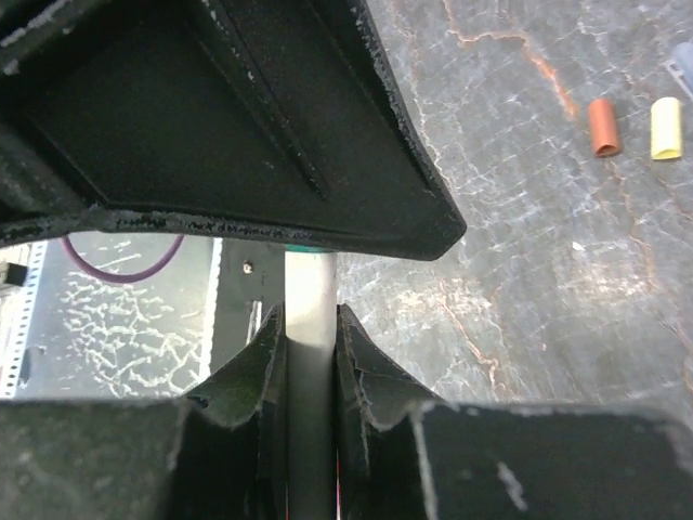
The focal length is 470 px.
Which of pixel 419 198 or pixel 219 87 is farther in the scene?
pixel 419 198

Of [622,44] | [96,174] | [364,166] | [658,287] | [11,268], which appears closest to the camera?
[96,174]

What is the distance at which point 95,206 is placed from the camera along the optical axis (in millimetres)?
70

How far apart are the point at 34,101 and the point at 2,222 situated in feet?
0.061

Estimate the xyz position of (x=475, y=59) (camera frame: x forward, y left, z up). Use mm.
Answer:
(332, -90, 140)

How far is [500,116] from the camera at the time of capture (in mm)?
311

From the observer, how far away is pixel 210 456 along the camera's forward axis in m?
0.044

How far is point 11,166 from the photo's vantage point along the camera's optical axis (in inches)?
2.48

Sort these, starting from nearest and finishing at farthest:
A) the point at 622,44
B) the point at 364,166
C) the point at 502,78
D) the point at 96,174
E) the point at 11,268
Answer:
the point at 96,174 < the point at 364,166 < the point at 622,44 < the point at 502,78 < the point at 11,268

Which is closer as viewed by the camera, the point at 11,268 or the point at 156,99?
the point at 156,99

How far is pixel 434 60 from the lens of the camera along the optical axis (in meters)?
0.352

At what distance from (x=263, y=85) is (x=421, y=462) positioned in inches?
2.72

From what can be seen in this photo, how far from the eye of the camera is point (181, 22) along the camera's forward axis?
2.98 inches

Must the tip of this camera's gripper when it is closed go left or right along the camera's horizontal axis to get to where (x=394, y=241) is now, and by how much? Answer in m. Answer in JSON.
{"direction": "right", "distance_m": 0.021}

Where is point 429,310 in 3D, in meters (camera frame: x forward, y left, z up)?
(0.303, -0.052, -0.032)

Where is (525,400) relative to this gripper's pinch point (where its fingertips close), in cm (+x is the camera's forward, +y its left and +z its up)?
(11.1, -10.8, -5.9)

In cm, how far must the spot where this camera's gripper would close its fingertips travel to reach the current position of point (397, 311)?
17.2

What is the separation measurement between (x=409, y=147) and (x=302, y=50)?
3.1cm

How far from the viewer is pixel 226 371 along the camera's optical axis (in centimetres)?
9.1

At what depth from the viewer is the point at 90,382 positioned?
18.67 inches

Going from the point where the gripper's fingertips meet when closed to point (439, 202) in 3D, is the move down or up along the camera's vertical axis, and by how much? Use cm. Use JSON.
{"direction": "up", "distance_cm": 3.1}

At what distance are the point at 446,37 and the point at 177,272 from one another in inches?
12.23

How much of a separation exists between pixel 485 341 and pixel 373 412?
22.6cm

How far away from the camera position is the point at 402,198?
0.104 meters

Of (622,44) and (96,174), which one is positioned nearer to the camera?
(96,174)

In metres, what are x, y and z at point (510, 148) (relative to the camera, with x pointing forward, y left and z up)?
(0.303, -0.103, 0.070)

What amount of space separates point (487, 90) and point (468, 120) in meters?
0.023
